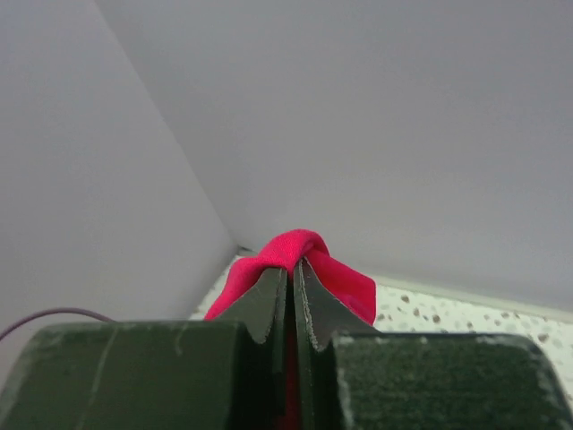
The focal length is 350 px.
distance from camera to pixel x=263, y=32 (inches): 21.8
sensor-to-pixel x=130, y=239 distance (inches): 31.7
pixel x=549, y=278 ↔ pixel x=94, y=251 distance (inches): 34.7
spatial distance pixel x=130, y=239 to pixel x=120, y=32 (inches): 17.2
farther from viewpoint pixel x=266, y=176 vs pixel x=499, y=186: pixel x=266, y=176
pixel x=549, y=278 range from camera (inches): 24.1
